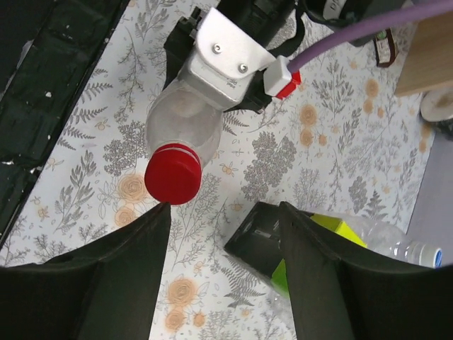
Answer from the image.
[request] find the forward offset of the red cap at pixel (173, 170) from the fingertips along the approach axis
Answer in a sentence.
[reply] Projected onto the approach axis, the distance from the fingertips to the red cap at pixel (173, 170) comes to 0.017 m.
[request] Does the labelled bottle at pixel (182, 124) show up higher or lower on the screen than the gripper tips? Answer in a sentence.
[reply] The labelled bottle at pixel (182, 124) is higher in the 2D image.
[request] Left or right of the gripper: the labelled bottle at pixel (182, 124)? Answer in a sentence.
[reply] The labelled bottle at pixel (182, 124) is positioned to the gripper's left.
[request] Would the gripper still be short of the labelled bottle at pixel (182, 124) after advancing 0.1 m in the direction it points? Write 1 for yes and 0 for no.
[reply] 0
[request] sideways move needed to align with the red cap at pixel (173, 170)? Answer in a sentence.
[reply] Laterally, the red cap at pixel (173, 170) lies away from the gripper tips by 0.028 m to the left.
